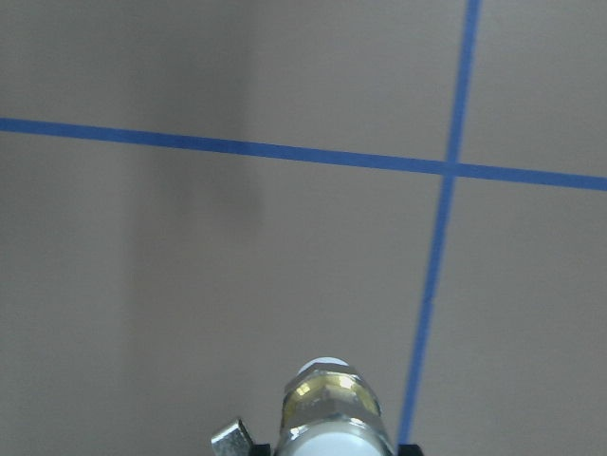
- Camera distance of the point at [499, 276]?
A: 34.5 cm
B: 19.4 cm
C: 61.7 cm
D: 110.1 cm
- A: 34.5 cm
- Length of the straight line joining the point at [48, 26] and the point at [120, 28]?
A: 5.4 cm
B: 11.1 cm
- A: 5.4 cm
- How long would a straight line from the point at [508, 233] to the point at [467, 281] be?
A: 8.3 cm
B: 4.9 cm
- B: 4.9 cm
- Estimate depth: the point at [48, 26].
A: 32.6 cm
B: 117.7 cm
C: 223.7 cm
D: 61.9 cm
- A: 32.6 cm
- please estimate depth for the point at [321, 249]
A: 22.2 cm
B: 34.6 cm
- B: 34.6 cm
